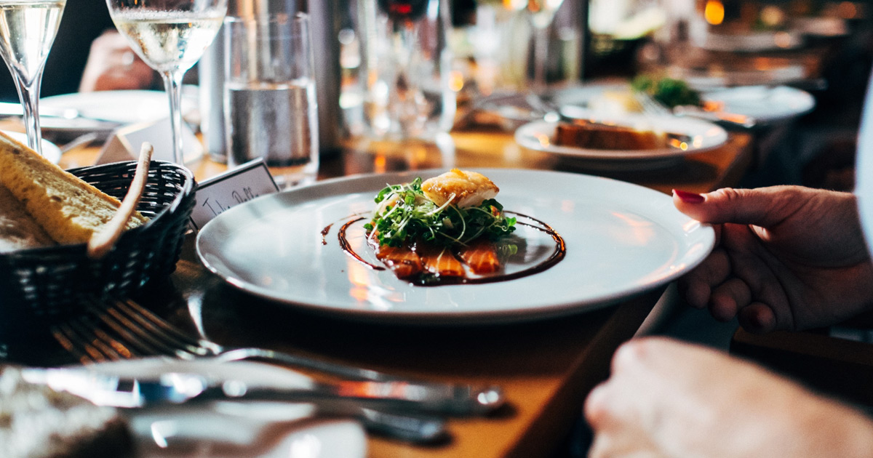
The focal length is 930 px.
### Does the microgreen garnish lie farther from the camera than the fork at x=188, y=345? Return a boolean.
True

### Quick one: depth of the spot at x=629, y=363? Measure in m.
0.385 m.

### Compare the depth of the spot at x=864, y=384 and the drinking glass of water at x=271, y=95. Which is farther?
The drinking glass of water at x=271, y=95.

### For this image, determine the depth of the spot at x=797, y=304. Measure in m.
0.622 m.

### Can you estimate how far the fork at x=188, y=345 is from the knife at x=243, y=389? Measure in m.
0.053 m.

